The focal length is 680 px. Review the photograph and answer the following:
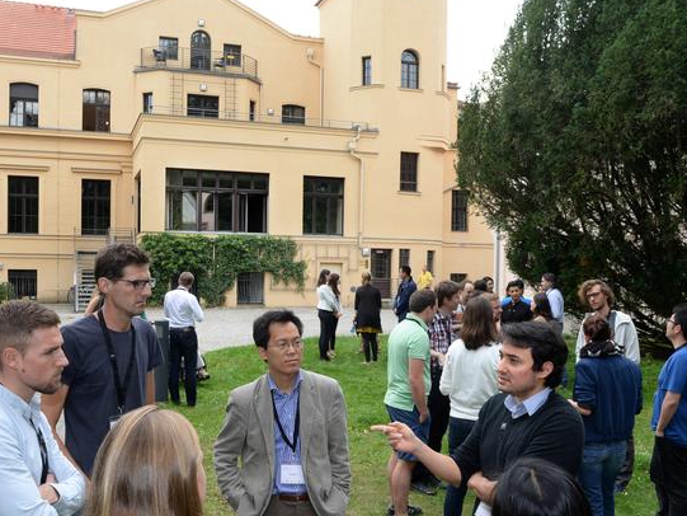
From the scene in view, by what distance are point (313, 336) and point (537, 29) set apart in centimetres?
1008

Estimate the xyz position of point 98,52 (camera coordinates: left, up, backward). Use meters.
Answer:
(12.98, 10.85, -35.84)

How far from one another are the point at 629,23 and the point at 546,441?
41.6 ft

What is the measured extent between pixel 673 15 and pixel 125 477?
14094mm

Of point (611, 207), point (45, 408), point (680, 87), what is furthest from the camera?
point (611, 207)

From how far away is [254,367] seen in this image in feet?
47.8

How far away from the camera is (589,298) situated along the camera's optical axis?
735 cm

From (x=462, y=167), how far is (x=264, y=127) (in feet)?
51.1

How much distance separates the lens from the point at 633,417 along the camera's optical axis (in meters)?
5.54

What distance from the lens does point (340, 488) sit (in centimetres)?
366

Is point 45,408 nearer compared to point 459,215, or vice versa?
point 45,408

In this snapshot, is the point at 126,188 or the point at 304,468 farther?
the point at 126,188

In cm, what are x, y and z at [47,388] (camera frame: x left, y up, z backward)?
(124, -55, -277)

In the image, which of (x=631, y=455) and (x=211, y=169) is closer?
(x=631, y=455)

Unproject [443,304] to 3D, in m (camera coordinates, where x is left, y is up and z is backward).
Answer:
(-1.10, -0.52, -7.63)

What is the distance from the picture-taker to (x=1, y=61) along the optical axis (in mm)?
34319

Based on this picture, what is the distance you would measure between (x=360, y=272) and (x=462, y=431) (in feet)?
90.0

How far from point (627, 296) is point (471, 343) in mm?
11283

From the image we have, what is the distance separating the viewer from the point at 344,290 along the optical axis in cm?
3244

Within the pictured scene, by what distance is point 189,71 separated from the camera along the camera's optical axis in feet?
117

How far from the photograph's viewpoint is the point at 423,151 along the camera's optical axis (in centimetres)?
3498

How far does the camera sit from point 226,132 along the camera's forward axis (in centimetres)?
3123

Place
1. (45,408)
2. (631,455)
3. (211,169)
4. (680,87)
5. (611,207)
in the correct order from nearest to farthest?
(45,408) → (631,455) → (680,87) → (611,207) → (211,169)
